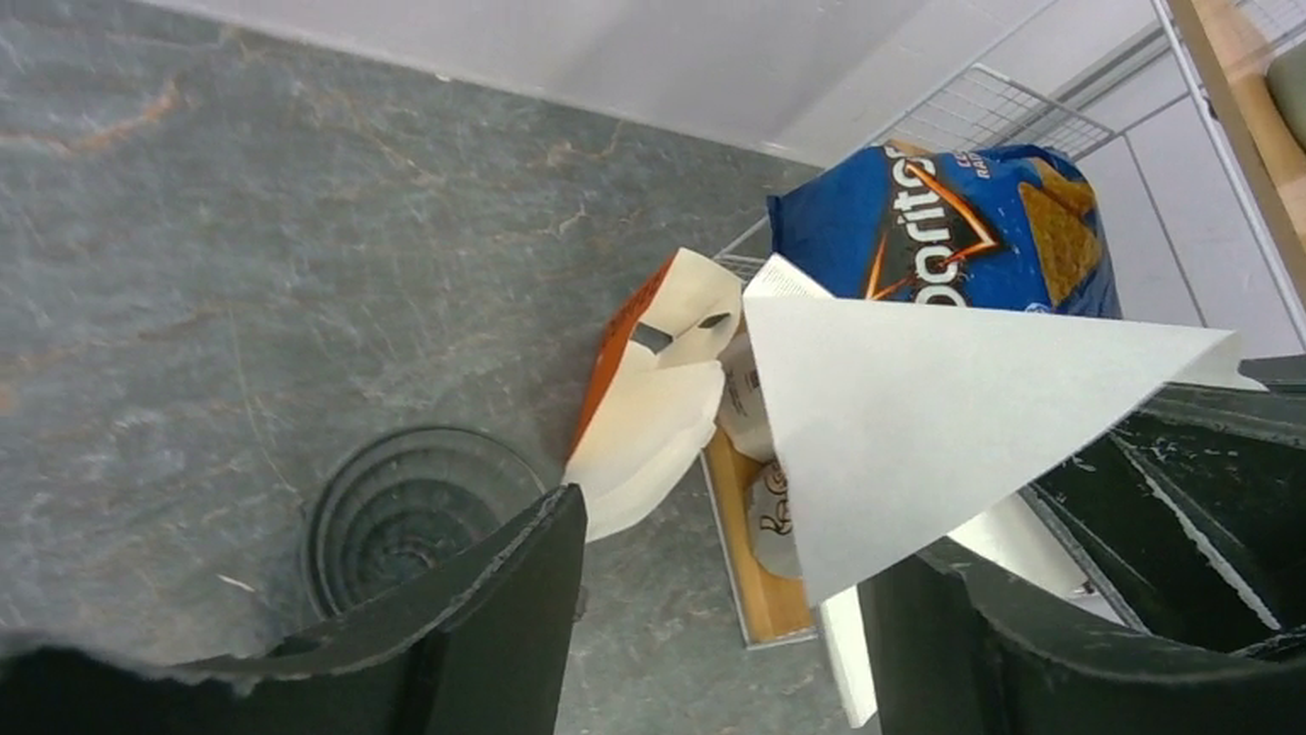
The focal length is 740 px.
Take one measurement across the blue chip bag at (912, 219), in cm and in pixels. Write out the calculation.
True span ≈ 21.5 cm
Edge pixels: (768, 208), (1102, 234)
Span in the image = √((1102 - 768)² + (234 - 208)²) = 335 px
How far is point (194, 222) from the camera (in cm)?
43.8
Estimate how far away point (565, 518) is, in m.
0.13
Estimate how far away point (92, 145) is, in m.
0.42
